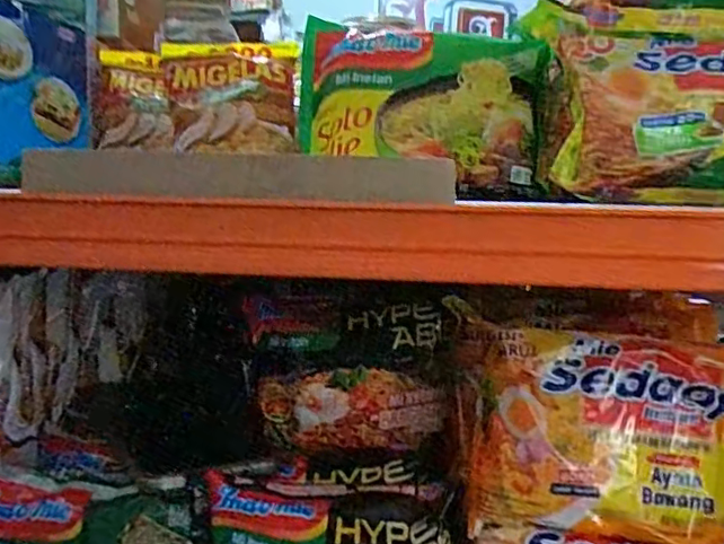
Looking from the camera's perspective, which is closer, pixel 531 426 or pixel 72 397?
pixel 531 426

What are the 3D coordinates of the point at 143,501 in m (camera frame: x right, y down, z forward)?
(-0.113, 0.119, 0.343)

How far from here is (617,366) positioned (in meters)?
0.341

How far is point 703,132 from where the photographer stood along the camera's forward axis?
1.018ft

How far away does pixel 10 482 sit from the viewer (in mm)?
355

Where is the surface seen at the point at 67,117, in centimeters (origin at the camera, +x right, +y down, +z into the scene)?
(-19.8, -10.4, 44.6)

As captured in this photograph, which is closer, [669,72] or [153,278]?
[669,72]

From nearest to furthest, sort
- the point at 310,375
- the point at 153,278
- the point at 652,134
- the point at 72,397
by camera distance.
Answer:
the point at 652,134 → the point at 310,375 → the point at 72,397 → the point at 153,278

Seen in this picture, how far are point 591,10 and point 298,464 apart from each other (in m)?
0.298

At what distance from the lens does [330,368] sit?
1.307 feet

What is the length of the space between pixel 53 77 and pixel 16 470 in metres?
0.243

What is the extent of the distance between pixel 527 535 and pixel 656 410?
0.092 meters

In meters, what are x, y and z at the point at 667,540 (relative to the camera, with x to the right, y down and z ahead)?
(0.149, 0.131, 0.324)

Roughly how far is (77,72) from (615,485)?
421mm

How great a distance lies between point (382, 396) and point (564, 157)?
6.89 inches

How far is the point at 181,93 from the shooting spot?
420 mm

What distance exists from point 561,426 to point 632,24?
8.44 inches

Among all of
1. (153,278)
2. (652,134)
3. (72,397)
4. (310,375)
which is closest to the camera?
(652,134)

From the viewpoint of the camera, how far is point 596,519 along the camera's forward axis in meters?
0.326

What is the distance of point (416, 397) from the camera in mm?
399

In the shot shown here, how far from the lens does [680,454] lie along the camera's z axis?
0.338 meters

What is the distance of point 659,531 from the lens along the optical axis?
1.065 feet

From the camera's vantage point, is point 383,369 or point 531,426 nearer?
point 531,426
